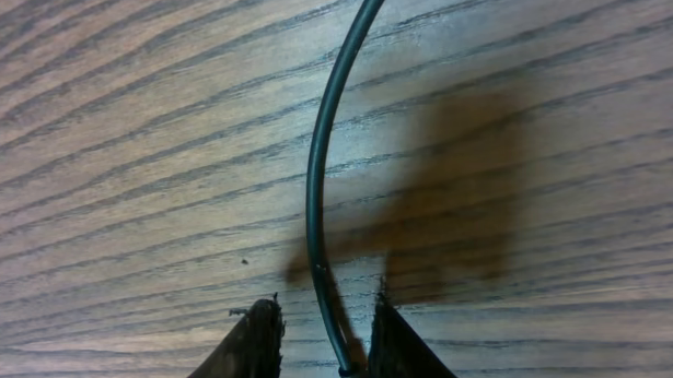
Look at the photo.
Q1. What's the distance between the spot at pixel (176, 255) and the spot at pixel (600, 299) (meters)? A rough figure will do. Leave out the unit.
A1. 0.12

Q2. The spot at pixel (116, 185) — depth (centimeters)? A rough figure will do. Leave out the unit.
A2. 11

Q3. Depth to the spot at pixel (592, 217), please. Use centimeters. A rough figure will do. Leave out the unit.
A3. 9

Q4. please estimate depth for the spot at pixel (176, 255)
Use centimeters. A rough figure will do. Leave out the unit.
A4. 11

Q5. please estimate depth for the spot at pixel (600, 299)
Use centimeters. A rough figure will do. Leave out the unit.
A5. 9

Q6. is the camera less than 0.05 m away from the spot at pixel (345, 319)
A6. no

